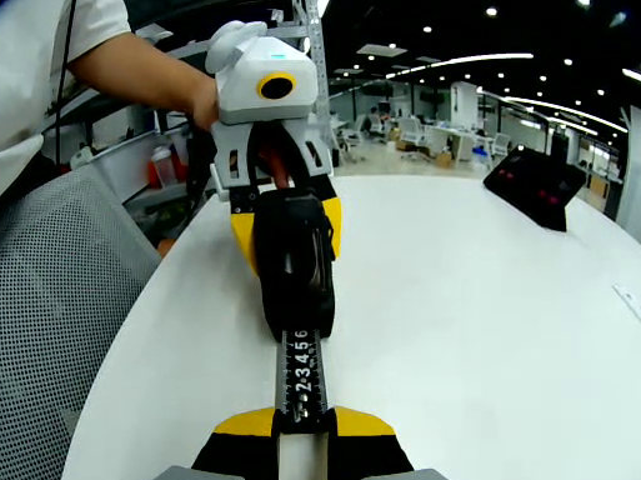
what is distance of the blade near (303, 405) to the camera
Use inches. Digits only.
4.5
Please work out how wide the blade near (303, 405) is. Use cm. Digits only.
2.5
